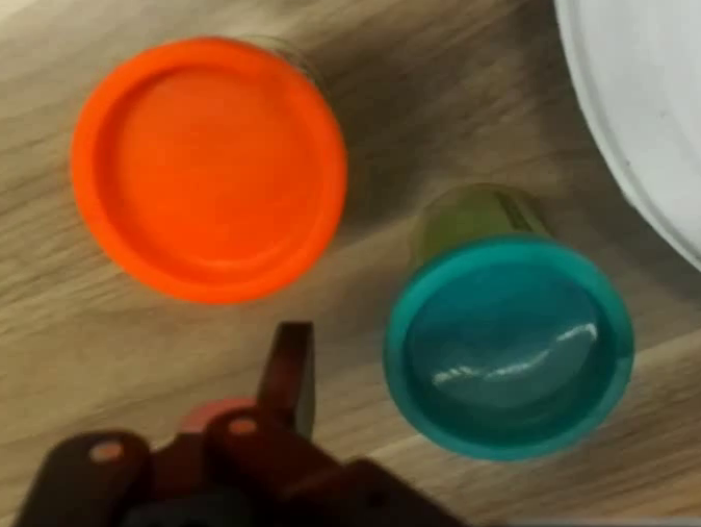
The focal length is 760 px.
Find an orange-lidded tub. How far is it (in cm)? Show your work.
Location: (209, 170)
Edges: (70, 170), (346, 170)
Span in pixels = 346 - 70 = 276 px
Real span ≈ 5.1 cm
Distance from the camera = focal length · real span / span in pixels = 760 · 5.1 / 276 = 14.0 cm
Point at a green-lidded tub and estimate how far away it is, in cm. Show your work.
Location: (510, 346)
Edges: (401, 292), (630, 375)
Span in pixels = √((630 - 401)² + (375 - 292)²) = 244 px
Real span ≈ 5.0 cm
Distance from the camera = focal length · real span / span in pixels = 760 · 5.0 / 244 = 15.6 cm
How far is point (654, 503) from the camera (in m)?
0.237
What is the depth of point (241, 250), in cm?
15.1
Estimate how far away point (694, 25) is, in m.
0.176
